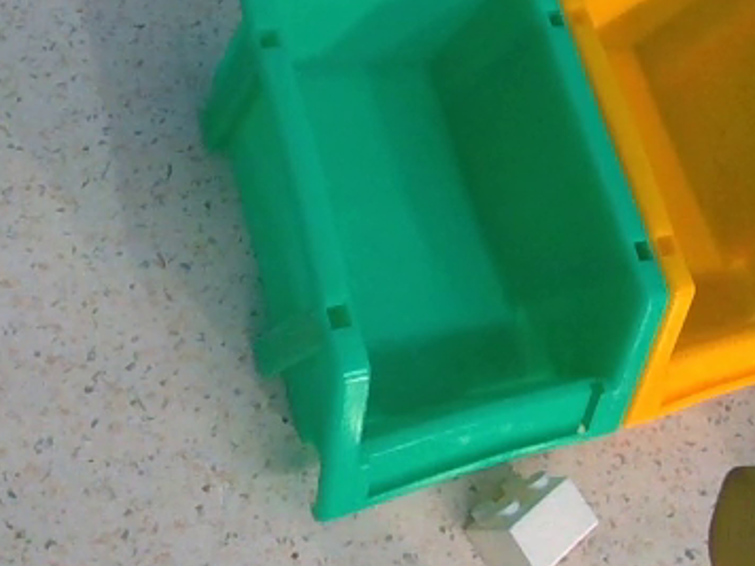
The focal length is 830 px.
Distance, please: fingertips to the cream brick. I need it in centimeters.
about 21.6 centimeters
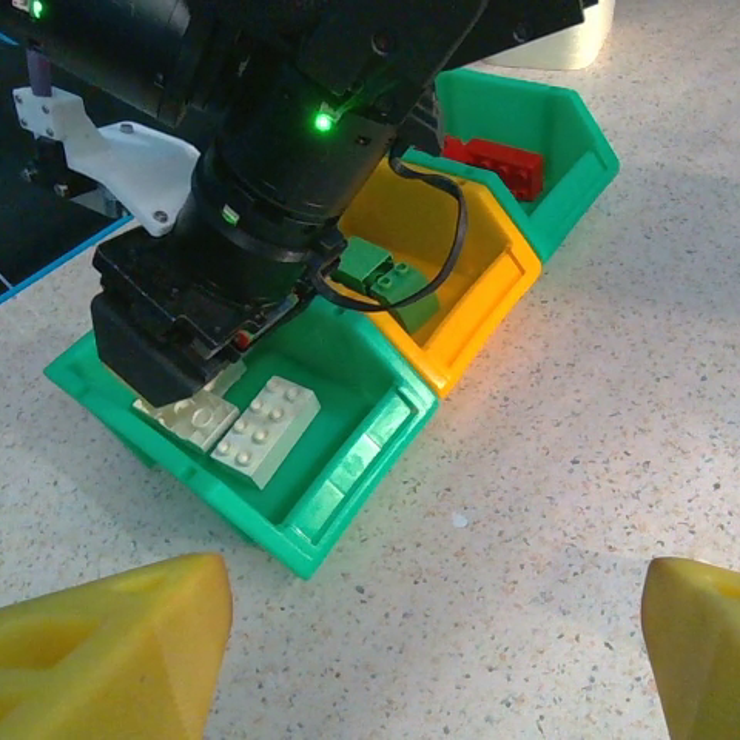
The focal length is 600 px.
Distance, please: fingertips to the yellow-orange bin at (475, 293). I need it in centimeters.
about 28.5 centimeters
